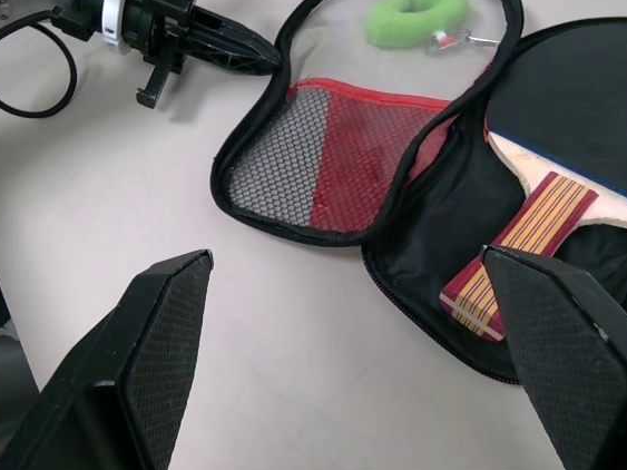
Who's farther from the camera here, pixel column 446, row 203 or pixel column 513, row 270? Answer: pixel column 446, row 203
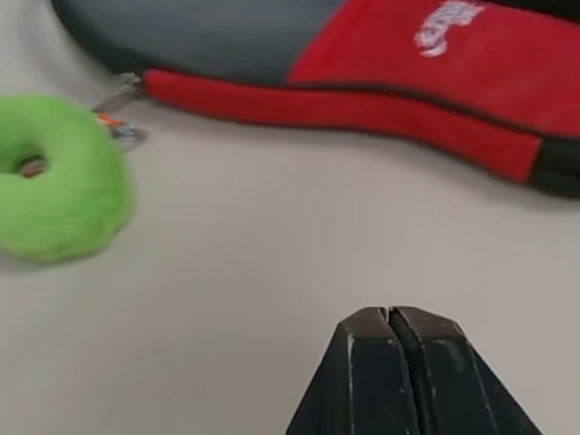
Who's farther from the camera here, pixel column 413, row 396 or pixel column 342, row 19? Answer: pixel column 342, row 19
